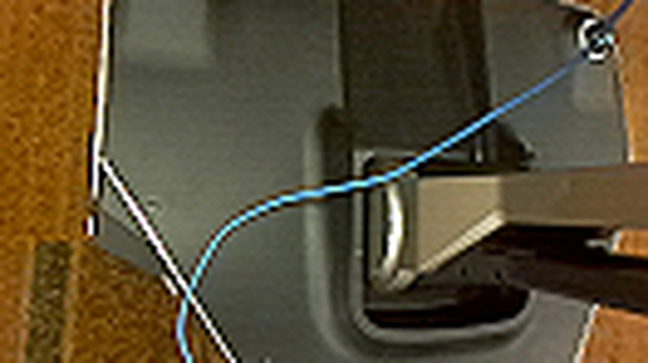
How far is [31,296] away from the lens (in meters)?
0.63

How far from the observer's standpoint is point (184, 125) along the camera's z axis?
0.41m

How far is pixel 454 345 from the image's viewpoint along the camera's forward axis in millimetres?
450

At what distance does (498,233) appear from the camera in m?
0.32

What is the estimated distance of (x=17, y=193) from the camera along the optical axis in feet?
2.06

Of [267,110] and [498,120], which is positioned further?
[498,120]

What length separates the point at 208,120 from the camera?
415mm

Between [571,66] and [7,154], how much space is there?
774 mm

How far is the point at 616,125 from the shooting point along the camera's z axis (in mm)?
588

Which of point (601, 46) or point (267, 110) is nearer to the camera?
point (267, 110)

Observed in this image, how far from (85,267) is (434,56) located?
568 millimetres

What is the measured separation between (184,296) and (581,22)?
59.4cm

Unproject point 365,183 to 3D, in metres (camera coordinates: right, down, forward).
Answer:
(0.035, 0.002, 0.371)

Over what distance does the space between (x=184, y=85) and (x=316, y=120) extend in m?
0.13

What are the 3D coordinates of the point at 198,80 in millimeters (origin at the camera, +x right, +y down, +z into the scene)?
(-117, -94, 420)

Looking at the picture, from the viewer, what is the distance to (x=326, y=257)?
411 mm

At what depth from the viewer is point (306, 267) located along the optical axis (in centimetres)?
41.0

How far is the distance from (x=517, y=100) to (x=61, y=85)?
2.043 feet

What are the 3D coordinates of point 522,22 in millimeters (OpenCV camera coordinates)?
(252, -202, 565)

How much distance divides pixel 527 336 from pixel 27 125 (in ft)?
2.32

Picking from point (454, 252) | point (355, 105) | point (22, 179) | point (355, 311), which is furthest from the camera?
point (22, 179)

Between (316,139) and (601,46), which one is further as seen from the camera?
(601,46)

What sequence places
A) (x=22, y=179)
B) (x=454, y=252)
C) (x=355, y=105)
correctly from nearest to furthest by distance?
(x=454, y=252), (x=355, y=105), (x=22, y=179)
